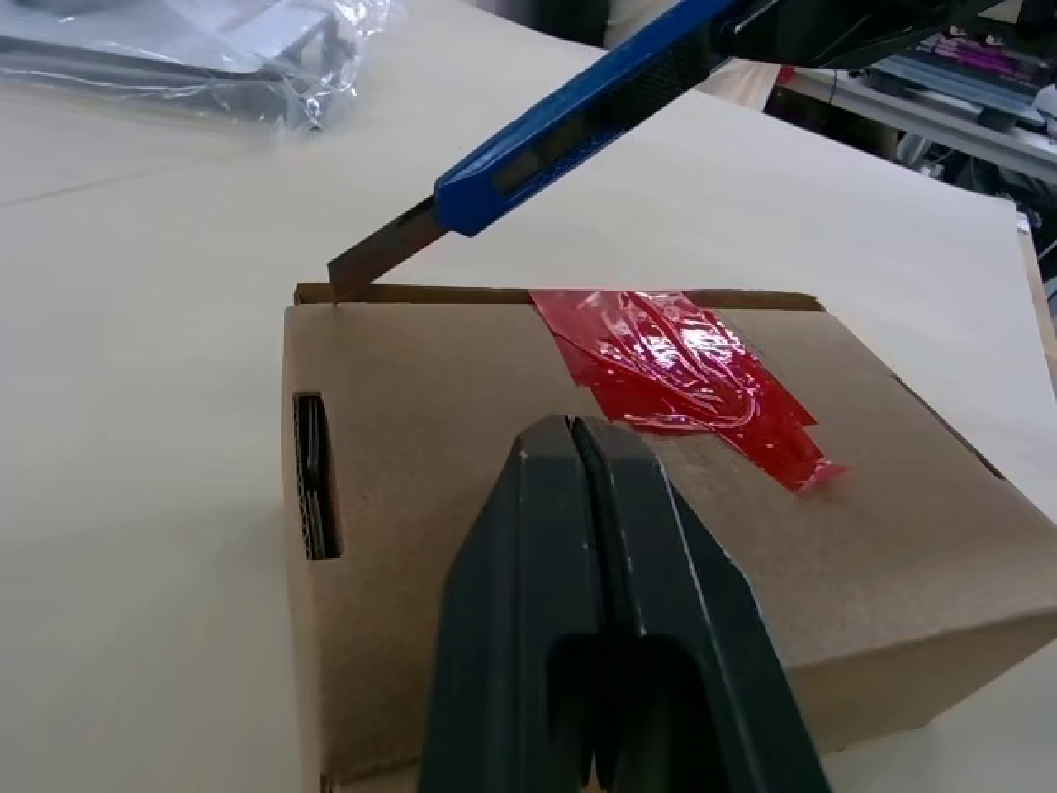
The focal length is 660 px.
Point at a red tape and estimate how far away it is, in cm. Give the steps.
Pixel: (663, 367)
Endpoints: (541, 315), (813, 421)
Apparent size = √((813 - 541)² + (421 - 315)²) = 292 px
True size ≈ 6.3 cm
Depth = focal length × true size / apparent size = 660 × 6.3 / 292 = 14.2 cm
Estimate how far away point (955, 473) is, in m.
0.13
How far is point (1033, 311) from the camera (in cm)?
36.7
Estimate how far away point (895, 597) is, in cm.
10.4
